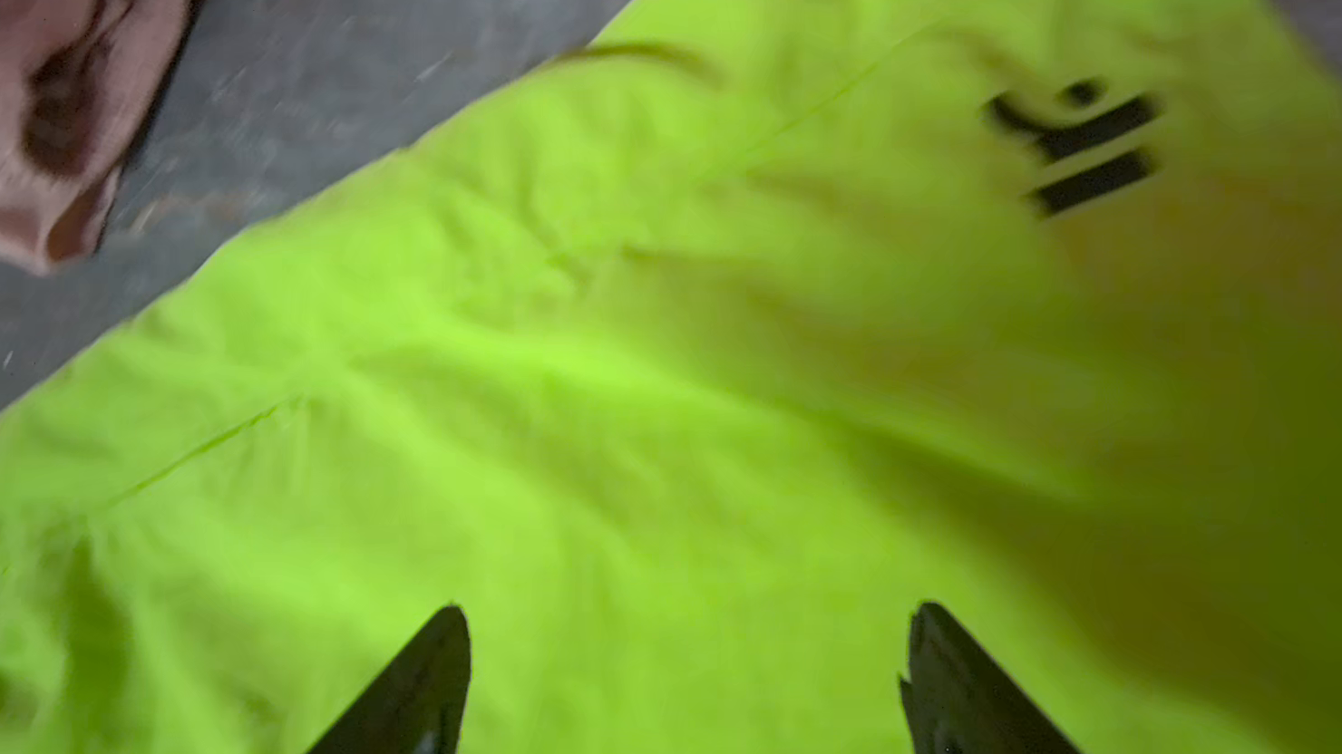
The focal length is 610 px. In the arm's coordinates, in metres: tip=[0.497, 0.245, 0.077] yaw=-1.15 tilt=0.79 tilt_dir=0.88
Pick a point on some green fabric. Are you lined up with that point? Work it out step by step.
Green fabric: at (685, 372)
Going straight down, the gripper lands at: (767, 579)
Error right in the picture ≈ -0.016 m
Error up in the picture ≈ 0.045 m
Picture right, in the arm's axes = (cos(yaw), sin(yaw)) = (cos(-1.15), sin(-1.15)) = (0.408, -0.913)
Picture up, in the arm's axes = (-sin(yaw), cos(yaw)) = (0.913, 0.408)
Move = error right × picture right + error up × picture up = -0.016 × (0.408, -0.913) + 0.045 × (0.913, 0.408) = (0.035, 0.033) m
Target = tip + move = (0.497, 0.245) + (0.035, 0.033) = (0.532, 0.278) m
Length of the move = √(0.035² + 0.033²) = 0.048 m
Lined up (within 0.02 m)? 0.048 ≥ 0.02, so no
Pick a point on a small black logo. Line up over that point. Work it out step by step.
Small black logo: at (1060, 142)
Going straight down, the gripper lands at: (767, 579)
Error right in the picture ≈ 0.069 m
Error up in the picture ≈ 0.085 m
Picture right, in the arm's axes = (cos(yaw), sin(yaw)) = (cos(-1.15), sin(-1.15)) = (0.408, -0.913)
Picture up, in the arm's axes = (-sin(yaw), cos(yaw)) = (0.913, 0.408)
Move = error right × picture right + error up × picture up = 0.069 × (0.408, -0.913) + 0.085 × (0.913, 0.408) = (0.106, -0.028) m
Target = tip + move = (0.497, 0.245) + (0.106, -0.028) = (0.603, 0.217) m
Length of the move = √(0.106² + (-0.028)²) = 0.110 m
Already lined up (within 0.02 m)? 0.110 ≥ 0.02, so no
